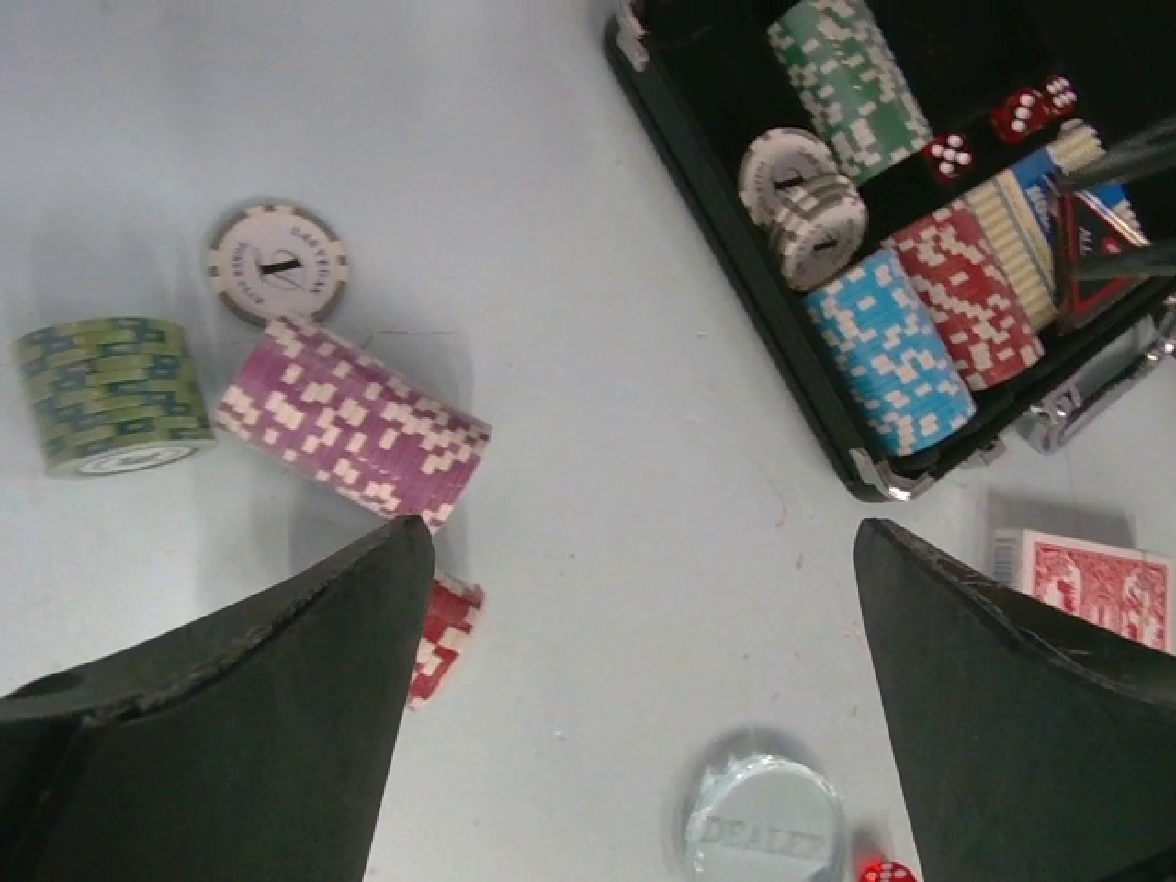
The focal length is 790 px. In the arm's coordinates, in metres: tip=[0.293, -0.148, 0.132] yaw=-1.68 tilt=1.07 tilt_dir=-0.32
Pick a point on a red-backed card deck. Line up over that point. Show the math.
Red-backed card deck: at (1105, 583)
Where the gripper would land: (504, 546)
Offset right in the image ≈ 0.258 m
Offset up in the image ≈ -0.016 m
Image right, in the arm's axes = (cos(yaw), sin(yaw)) = (cos(-1.68), sin(-1.68)) = (-0.109, -0.994)
Image up, in the arm's axes = (-sin(yaw), cos(yaw)) = (0.994, -0.109)
Move = offset right * image right + offset up * image up = 0.258 * (-0.109, -0.994) + (-0.016) * (0.994, -0.109) = (-0.044, -0.255) m
New position = tip + move = (0.293, -0.148) + (-0.044, -0.255) = (0.249, -0.403) m
Length of the move = sqrt((-0.044)^2 + (-0.255)^2) = 0.259 m
Already lined up (within 0.02 m)? 0.259 >= 0.02, so no
